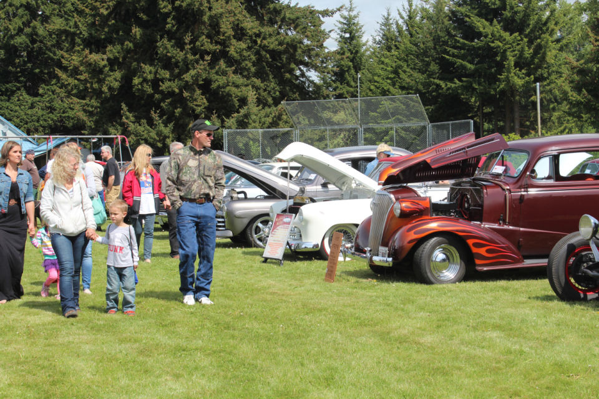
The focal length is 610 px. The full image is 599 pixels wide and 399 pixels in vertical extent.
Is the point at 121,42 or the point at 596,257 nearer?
the point at 596,257

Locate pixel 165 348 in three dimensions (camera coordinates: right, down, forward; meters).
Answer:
(-1.15, 1.27, 5.19)

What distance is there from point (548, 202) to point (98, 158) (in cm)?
3088

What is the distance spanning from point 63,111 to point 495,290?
45910 millimetres

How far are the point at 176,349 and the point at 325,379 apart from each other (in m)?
1.45

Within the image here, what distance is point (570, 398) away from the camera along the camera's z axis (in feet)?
12.9

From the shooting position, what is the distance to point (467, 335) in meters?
5.41

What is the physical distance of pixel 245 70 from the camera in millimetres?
37719

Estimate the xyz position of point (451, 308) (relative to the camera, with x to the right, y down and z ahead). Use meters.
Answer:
(1.61, 1.16, 6.45)

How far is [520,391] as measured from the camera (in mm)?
4074

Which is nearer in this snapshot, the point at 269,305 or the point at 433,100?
the point at 269,305

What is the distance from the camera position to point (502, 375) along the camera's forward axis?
4.38 metres

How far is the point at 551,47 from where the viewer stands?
3472cm

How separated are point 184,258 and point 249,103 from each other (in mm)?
29786

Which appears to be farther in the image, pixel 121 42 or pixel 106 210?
pixel 121 42

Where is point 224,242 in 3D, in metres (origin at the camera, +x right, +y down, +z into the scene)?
(-1.63, 0.93, 13.28)

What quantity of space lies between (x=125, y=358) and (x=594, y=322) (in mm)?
4263

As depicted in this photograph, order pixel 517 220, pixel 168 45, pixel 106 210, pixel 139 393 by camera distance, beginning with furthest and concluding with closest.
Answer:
pixel 168 45
pixel 106 210
pixel 517 220
pixel 139 393

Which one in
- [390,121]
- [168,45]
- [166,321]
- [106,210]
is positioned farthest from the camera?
[168,45]

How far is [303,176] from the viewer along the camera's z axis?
44.7 feet

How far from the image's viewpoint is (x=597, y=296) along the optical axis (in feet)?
21.6

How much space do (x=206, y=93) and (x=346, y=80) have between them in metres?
17.1

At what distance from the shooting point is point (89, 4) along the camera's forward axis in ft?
125
